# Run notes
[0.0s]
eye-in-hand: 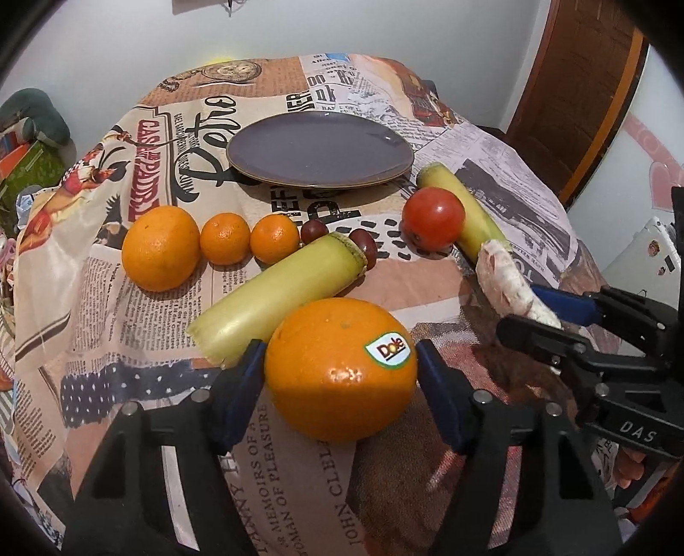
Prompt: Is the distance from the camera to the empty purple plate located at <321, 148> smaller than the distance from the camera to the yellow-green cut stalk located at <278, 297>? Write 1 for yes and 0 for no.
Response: 0

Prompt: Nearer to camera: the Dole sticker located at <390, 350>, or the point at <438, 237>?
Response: The Dole sticker located at <390, 350>.

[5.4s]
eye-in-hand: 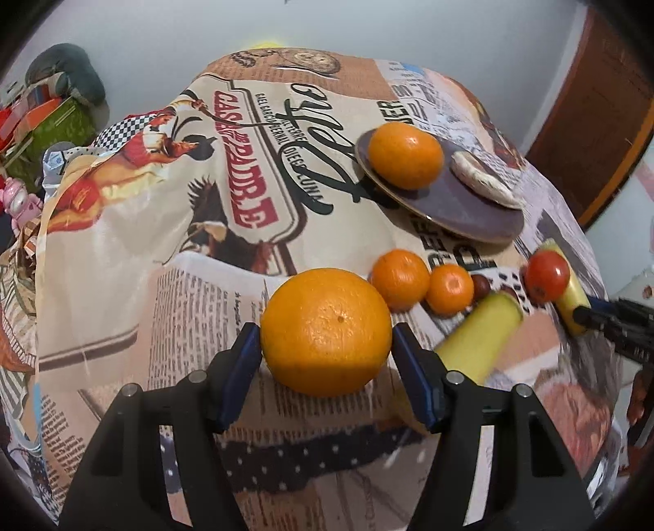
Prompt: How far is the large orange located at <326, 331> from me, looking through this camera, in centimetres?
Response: 9.3 centimetres.

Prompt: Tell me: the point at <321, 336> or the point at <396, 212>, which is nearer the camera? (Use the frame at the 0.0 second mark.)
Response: The point at <321, 336>.

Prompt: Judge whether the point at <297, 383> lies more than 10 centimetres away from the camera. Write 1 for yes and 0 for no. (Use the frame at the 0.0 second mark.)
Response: 0

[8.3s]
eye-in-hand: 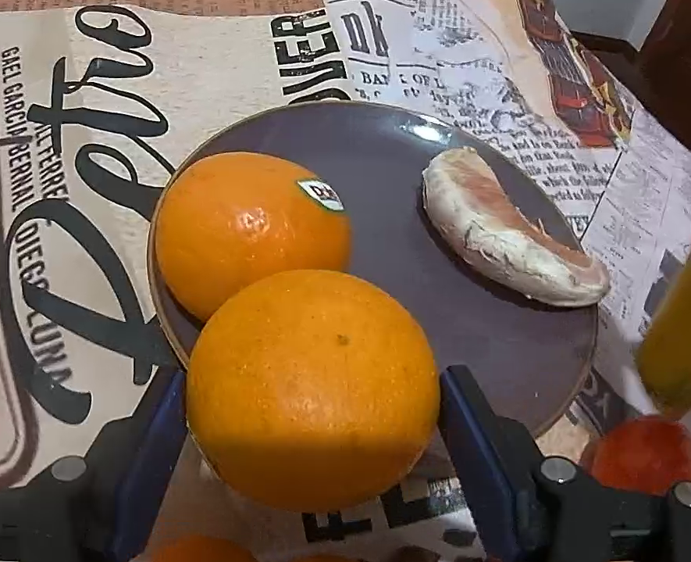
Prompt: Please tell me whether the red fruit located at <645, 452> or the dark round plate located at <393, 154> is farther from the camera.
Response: The dark round plate.

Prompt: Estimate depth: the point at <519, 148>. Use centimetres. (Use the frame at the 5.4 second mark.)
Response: 159.3 centimetres.

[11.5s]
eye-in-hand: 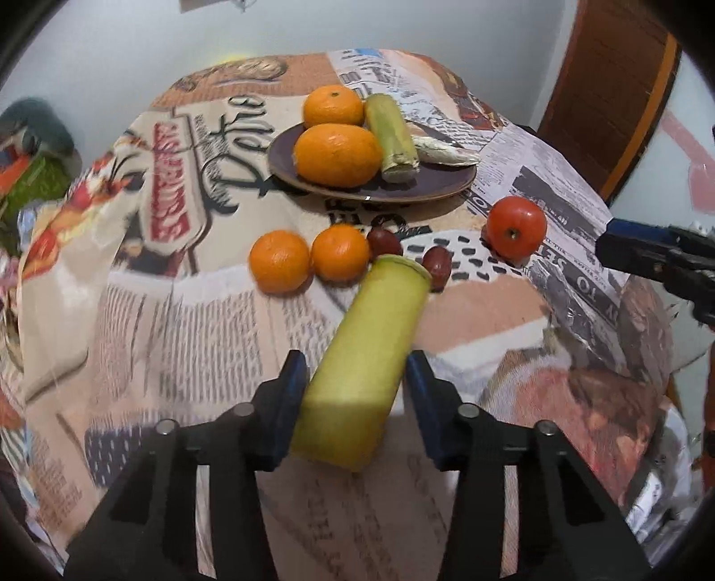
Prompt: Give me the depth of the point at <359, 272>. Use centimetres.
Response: 15.7 centimetres.

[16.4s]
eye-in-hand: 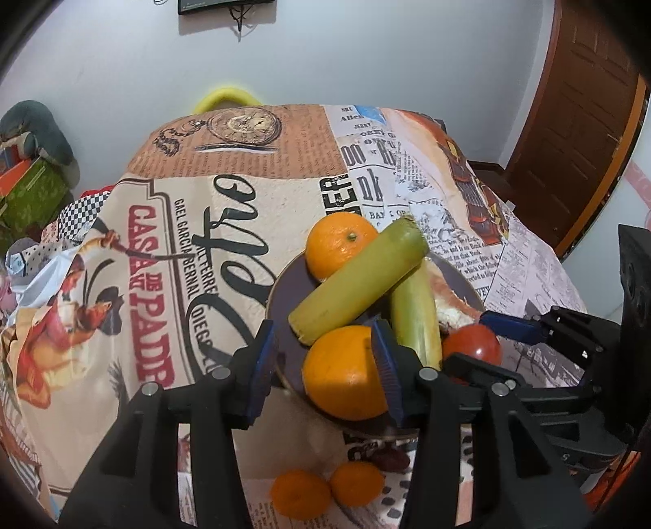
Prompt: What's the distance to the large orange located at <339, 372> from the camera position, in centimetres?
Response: 12.5 centimetres.

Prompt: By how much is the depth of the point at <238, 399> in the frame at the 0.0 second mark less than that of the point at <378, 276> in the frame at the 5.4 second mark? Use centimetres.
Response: 7.0 centimetres.

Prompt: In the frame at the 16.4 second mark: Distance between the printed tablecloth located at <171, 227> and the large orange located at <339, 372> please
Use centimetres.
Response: 24.6 centimetres.

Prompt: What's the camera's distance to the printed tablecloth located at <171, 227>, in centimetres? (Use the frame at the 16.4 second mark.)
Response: 24.9 centimetres.

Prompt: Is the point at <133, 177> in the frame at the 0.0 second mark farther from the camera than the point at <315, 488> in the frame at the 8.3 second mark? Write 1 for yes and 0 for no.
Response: 1

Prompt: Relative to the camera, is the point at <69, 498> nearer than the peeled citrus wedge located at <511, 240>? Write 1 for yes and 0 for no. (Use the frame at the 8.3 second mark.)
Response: 1

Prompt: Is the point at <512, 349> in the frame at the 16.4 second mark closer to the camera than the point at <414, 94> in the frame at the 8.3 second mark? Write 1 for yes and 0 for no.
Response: 1

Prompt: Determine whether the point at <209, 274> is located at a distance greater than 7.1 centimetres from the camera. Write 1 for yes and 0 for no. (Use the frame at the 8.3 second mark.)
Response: 1

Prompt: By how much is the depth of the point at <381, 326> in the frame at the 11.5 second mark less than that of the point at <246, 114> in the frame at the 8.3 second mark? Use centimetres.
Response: 13.6 centimetres.

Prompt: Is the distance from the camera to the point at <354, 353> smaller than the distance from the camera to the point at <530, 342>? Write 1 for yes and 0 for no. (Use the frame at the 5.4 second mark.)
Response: 1

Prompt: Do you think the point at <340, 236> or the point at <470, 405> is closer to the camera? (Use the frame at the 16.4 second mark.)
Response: The point at <470, 405>.

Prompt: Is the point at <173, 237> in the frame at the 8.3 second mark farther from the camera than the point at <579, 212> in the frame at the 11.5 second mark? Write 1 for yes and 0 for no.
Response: 0

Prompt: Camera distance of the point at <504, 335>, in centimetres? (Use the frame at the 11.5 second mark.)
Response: 14.7 centimetres.

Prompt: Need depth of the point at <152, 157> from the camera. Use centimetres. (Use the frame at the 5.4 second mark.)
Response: 16.3 centimetres.

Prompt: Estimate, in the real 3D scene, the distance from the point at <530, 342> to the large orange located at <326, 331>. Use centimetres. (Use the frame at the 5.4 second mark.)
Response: 17.5 centimetres.

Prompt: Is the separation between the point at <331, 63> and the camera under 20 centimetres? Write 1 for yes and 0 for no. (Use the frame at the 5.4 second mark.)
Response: 0

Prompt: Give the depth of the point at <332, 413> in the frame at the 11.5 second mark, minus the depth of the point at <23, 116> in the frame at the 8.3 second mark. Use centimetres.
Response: -12.1 centimetres.

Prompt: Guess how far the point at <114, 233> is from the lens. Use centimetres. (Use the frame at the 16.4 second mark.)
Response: 20.1 centimetres.

